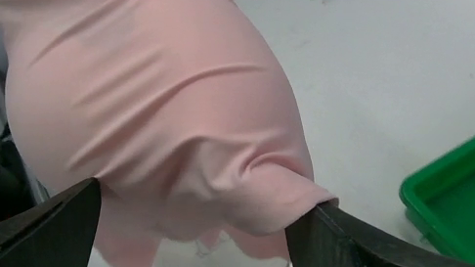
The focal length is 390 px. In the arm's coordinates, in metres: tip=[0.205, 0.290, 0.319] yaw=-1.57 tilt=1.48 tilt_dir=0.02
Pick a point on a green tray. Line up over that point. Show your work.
Green tray: pixel (454, 200)
Going straight down, the gripper lands at: (189, 187)
Gap right in the picture ≈ 0.218 m
Gap up in the picture ≈ 0.119 m (measured in the arm's xy plane; from this camera angle, the point appears below the landing spot)
Picture right, in the arm's axes = (cos(yaw), sin(yaw)) = (cos(-1.57), sin(-1.57)) = (0.001, -1.000)
Picture up, in the arm's axes = (-sin(yaw), cos(yaw)) = (1.000, 0.001)
Move = gap right × picture right + gap up × picture up = 0.218 × (0.001, -1.000) + 0.119 × (1.000, 0.001) = (0.119, -0.218) m
Goal = tip + move = (0.205, 0.290) + (0.119, -0.218) = (0.324, 0.072) m
Length of the move = √(0.119² + (-0.218)²) = 0.248 m
Lined up before moving (within 0.02 m)? 0.248 ≥ 0.02, so no
